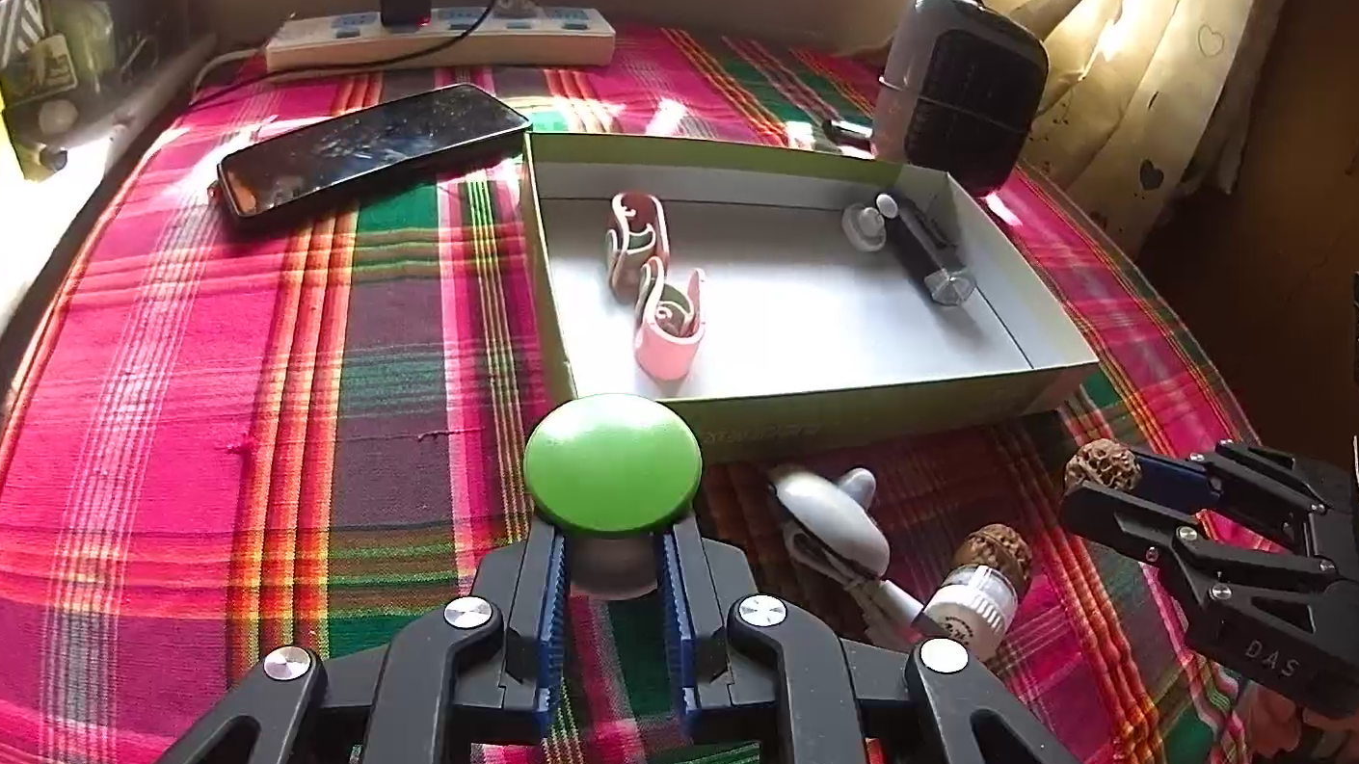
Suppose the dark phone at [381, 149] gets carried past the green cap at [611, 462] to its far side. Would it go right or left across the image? right
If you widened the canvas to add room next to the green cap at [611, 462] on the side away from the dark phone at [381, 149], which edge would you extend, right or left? right
